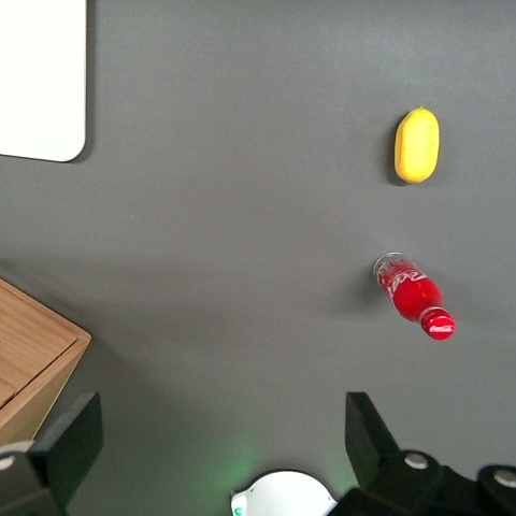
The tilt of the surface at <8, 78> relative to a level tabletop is 0 deg.
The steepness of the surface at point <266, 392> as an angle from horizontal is 0 deg.
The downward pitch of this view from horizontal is 75 deg.
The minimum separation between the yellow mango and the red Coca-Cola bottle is 9.6 centimeters.
